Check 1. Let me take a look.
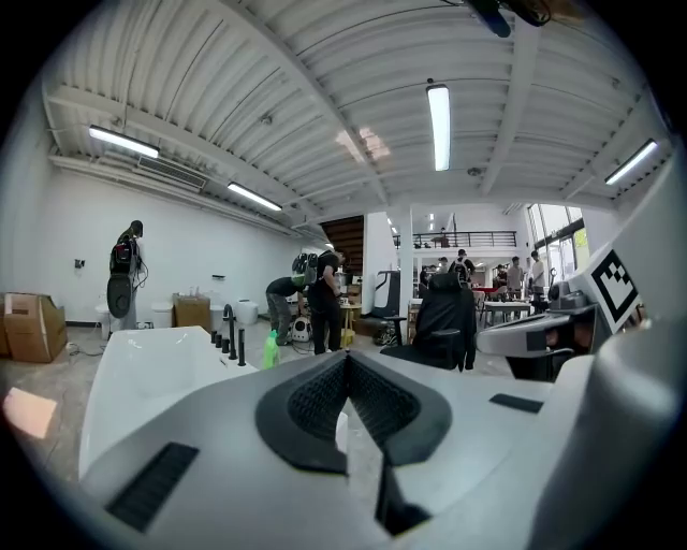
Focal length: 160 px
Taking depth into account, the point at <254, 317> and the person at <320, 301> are two hundred forty centimetres apart.
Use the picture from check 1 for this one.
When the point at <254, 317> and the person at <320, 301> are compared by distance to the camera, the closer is the person at <320, 301>.
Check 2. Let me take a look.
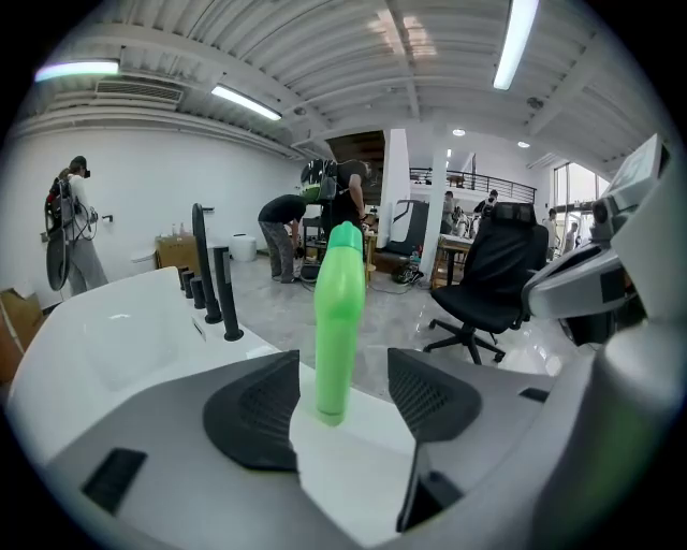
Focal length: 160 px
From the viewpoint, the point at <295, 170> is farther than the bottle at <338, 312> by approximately three hundred seventy-six centimetres.
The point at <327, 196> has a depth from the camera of one hundred twenty-five centimetres.
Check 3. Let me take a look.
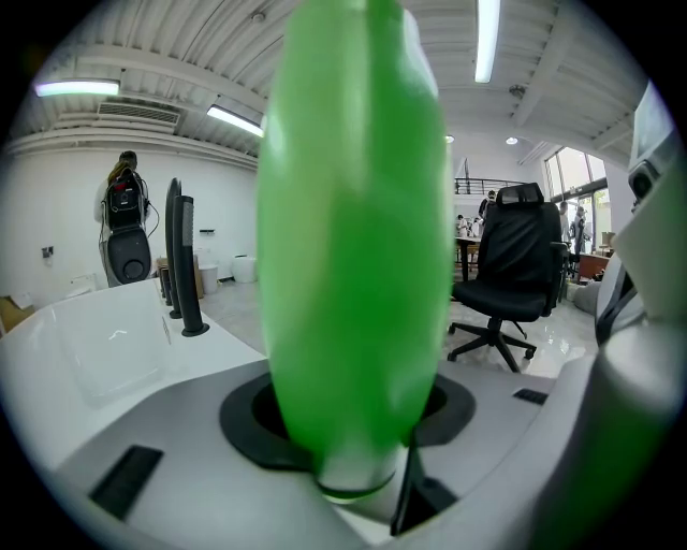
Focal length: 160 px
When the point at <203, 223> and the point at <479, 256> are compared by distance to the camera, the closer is the point at <479, 256>.
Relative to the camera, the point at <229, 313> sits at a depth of one hundred fifty centimetres.
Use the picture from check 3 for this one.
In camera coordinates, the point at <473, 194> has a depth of five hundred seventy-three centimetres.
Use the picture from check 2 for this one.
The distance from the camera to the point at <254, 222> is three hundred thirty centimetres.
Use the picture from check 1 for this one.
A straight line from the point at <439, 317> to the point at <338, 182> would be two hundred seventy-one centimetres long.
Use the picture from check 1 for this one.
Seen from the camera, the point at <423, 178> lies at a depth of two hundred forty-four centimetres.
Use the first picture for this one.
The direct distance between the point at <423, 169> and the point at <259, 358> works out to three hundred fifty centimetres.
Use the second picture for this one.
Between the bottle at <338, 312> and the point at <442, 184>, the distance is two hundred seventy-eight centimetres.
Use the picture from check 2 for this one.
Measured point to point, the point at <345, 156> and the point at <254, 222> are two hundred fifty-five centimetres apart.
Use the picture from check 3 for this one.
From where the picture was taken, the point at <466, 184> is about six hundred ten centimetres away.
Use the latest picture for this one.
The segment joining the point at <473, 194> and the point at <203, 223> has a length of nine hundred forty-five centimetres.
